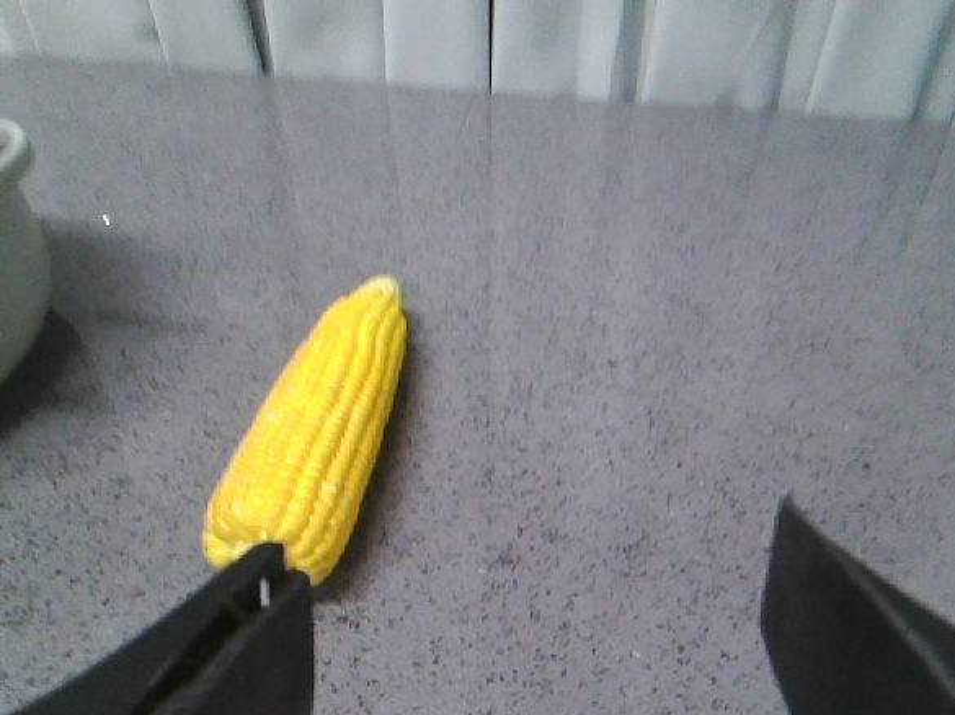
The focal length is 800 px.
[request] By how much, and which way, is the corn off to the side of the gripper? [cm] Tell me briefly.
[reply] Estimate: 7.9 cm left.
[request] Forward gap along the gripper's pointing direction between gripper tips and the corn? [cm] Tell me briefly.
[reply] Approximately 17.8 cm.
